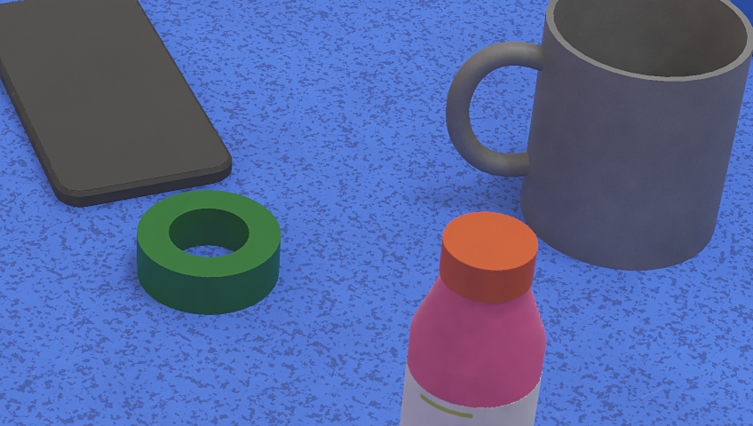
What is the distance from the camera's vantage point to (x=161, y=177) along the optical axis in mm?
819

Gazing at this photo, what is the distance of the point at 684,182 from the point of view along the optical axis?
77.9cm

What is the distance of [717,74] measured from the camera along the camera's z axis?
0.75 meters

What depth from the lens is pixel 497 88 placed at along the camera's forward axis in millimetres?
907

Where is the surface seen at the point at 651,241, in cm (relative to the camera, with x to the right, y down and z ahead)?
(11.2, 1.2, 79.4)

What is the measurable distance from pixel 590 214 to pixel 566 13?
8.5 cm

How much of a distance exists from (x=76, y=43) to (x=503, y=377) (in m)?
0.36

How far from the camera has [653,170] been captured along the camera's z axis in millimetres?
772

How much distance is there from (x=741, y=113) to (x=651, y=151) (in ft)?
0.50

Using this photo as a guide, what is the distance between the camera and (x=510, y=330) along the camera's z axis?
608 millimetres

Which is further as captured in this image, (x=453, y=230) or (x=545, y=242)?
(x=545, y=242)

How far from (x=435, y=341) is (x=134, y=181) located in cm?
24.0

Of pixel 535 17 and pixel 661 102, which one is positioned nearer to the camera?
pixel 661 102

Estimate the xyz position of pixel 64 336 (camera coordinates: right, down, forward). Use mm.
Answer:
(-120, 47, 744)

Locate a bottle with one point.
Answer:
(478, 330)

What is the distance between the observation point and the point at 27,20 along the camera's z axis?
911 millimetres

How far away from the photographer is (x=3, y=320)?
75.0cm

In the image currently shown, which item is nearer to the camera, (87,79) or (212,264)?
(212,264)
